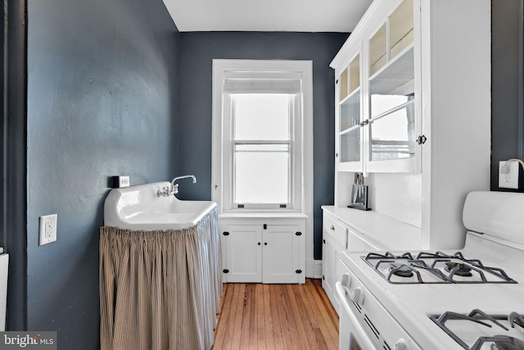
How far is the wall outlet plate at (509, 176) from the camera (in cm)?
115.7
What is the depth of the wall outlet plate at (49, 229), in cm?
108.9
